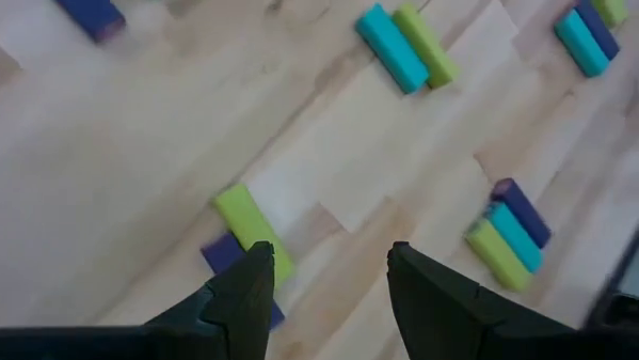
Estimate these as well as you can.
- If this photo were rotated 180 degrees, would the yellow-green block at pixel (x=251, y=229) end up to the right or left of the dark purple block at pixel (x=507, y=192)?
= right
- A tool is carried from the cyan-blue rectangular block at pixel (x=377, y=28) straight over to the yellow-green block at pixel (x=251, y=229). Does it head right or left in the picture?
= left
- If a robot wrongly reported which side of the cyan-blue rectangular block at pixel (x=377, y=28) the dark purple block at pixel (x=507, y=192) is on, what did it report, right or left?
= left
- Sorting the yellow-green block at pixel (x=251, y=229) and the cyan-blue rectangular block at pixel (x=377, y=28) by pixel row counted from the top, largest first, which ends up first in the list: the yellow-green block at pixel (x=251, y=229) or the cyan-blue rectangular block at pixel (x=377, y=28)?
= the yellow-green block
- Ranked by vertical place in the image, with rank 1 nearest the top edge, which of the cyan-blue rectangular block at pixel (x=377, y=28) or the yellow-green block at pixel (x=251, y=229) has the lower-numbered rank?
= the cyan-blue rectangular block
